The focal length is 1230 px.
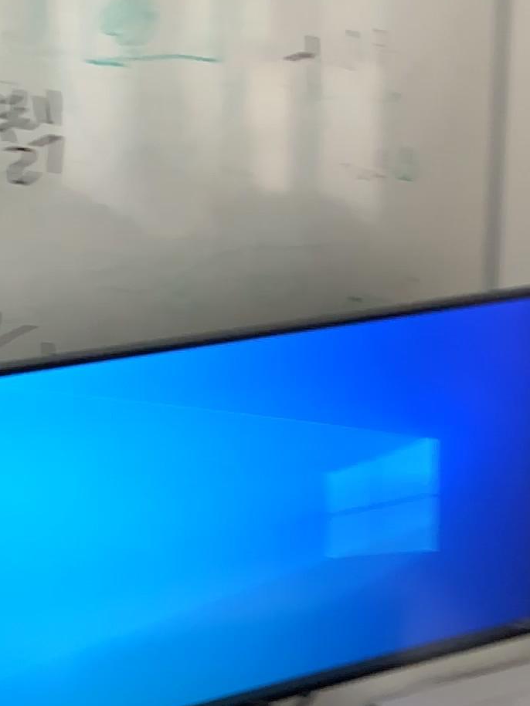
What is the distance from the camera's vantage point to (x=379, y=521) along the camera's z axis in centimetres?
105

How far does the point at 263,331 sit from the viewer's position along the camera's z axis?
1.11 metres

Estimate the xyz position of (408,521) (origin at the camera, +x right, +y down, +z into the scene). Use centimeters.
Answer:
(12, 14, 107)

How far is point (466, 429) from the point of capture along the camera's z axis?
1064mm

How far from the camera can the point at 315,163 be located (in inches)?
43.9

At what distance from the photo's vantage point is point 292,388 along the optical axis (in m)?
0.98

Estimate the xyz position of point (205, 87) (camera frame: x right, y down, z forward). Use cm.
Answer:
(-5, -23, 105)

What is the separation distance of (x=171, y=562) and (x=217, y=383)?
151 millimetres

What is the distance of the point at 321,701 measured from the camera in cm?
129

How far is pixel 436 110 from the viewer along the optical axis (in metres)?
1.15

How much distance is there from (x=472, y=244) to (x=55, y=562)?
0.53 m

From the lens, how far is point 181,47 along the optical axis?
1026 millimetres

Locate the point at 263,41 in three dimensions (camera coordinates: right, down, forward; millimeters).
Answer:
(-1, -270, 1055)

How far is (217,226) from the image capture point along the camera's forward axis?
42.9 inches
